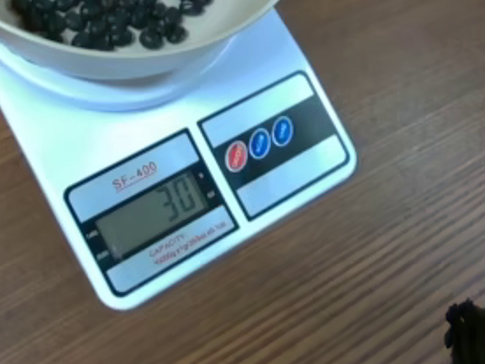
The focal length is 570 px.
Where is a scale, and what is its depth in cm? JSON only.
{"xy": [178, 157], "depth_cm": 27.6}
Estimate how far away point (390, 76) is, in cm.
34.3
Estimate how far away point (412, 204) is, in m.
0.322
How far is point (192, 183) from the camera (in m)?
0.276
